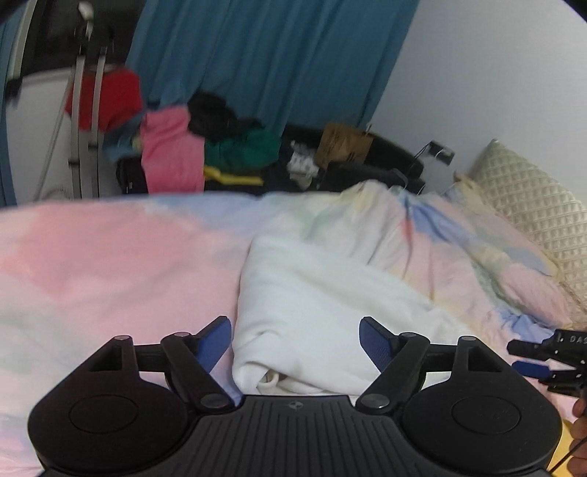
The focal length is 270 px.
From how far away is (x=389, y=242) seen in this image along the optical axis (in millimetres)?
761

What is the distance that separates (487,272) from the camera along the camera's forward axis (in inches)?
30.57

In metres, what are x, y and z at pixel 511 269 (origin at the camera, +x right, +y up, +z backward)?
(0.736, -0.041, -0.729)

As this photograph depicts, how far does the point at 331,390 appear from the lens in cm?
28.3

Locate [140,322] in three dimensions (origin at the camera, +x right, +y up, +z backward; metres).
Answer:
(-0.226, -0.094, -0.346)

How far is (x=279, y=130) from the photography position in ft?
5.91

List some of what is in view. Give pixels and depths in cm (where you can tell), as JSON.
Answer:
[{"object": "cardboard box", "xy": [343, 145], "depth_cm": 163.2}, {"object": "cream quilted pillow", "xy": [531, 204]}, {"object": "pastel duvet", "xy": [110, 264], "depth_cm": 39.2}, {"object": "metal stand", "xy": [76, 122]}, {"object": "blue curtain", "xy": [257, 62], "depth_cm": 144.8}, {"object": "white knitted garment", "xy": [312, 304], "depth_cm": 34.6}]

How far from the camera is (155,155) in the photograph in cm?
109.7

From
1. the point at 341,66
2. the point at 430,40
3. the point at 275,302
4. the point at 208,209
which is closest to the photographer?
the point at 275,302

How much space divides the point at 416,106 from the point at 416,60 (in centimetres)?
37.7

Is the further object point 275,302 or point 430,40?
point 430,40

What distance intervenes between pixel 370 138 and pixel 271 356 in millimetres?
1787

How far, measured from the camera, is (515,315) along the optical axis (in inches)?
26.23

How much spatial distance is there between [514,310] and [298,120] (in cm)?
180.3

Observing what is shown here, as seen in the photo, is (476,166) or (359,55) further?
(359,55)

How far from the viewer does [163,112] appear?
119.4 cm

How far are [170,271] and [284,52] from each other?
172.6cm

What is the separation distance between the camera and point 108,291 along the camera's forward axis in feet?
1.16
